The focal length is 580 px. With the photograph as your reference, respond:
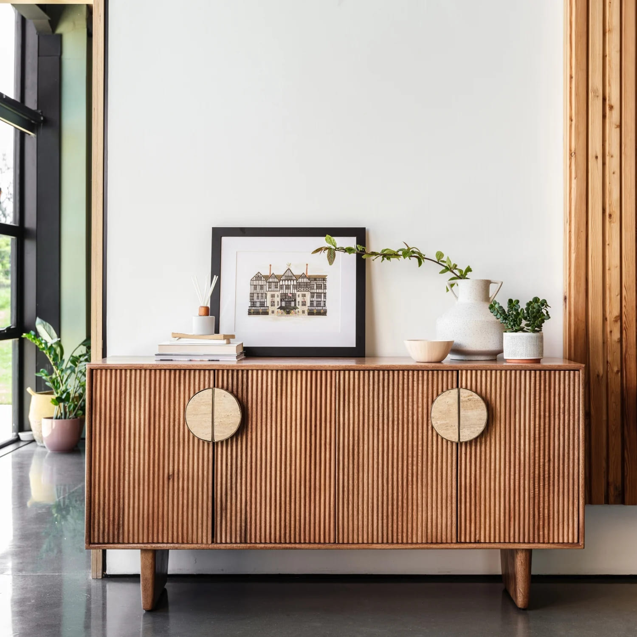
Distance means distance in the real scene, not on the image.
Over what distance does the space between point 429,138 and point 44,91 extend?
428 cm

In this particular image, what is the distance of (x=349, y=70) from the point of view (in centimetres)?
245

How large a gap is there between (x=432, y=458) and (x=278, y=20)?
188cm

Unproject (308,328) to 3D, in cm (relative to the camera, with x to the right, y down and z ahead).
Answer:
(-4, 4, 242)

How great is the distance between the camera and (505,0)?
244 cm

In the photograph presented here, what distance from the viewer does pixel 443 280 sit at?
96.4 inches

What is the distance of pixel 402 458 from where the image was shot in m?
2.04

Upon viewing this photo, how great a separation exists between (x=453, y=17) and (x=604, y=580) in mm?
2431

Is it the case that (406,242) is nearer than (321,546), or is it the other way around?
(321,546)

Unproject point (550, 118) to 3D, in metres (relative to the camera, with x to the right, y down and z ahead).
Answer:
(0.97, -0.84, 2.45)

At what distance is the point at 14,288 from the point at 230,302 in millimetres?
3627

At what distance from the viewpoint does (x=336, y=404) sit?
2037mm

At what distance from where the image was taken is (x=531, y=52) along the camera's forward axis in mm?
2443

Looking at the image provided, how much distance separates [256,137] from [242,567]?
1807 mm

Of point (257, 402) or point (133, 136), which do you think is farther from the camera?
point (133, 136)

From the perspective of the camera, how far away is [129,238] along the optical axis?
2.46 metres

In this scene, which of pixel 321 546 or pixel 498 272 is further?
pixel 498 272

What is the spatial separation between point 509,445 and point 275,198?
52.8 inches

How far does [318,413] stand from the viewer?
204cm

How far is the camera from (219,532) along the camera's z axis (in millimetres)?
2031

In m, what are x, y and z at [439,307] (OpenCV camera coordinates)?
(0.51, -0.05, 2.45)
